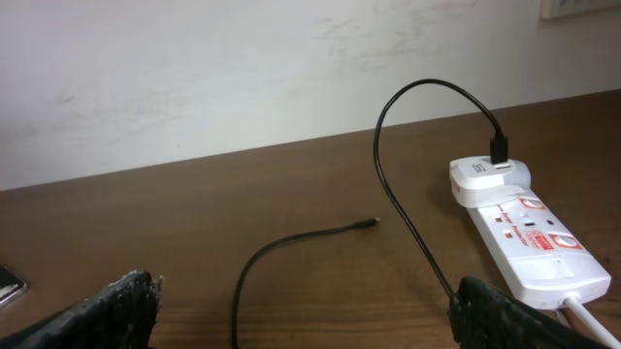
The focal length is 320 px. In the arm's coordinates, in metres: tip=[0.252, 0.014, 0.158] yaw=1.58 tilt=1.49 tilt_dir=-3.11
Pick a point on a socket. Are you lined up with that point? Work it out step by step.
Socket: at (534, 241)
Spot straight below the gripper: below the image
Offset right in the image ~ 0.165 m
Offset up in the image ~ 0.139 m
Image right, in the arm's axes = (cos(yaw), sin(yaw)) = (cos(1.58), sin(1.58)) = (-0.009, 1.000)
Image up, in the arm's axes = (-sin(yaw), cos(yaw)) = (-1.000, -0.009)
Move = offset right * image right + offset up * image up = 0.165 * (-0.009, 1.000) + 0.139 * (-1.000, -0.009) = (-0.140, 0.164) m
Target = tip + move = (0.252, 0.014) + (-0.140, 0.164) = (0.112, 0.178) m
Length of the move = sqrt((-0.140)**2 + 0.164**2) = 0.216 m
Lined up (within 0.02 m)? 0.216 >= 0.02, so no
